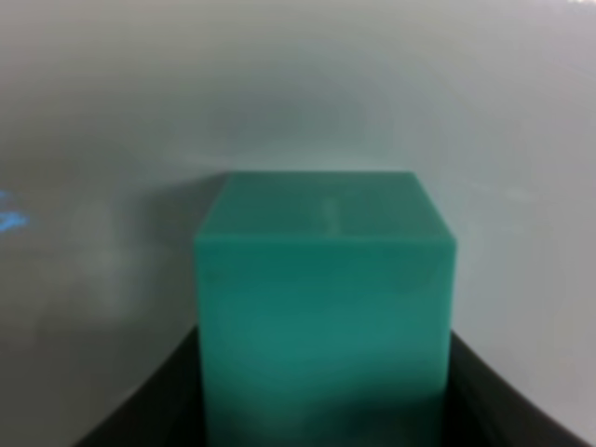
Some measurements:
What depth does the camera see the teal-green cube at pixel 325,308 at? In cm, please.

Estimated at 9.6 cm.

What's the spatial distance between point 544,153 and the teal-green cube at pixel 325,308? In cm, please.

~7.1 cm

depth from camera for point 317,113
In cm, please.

Maybe 13.2 cm.

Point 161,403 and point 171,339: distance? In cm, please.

Approximately 5.6 cm.

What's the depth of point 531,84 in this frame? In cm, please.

Close to 13.0 cm.

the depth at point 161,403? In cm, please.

Roughly 8.7 cm.

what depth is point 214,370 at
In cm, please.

I'd say 9.8 cm.

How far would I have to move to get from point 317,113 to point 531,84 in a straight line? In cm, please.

It's about 4.9 cm.

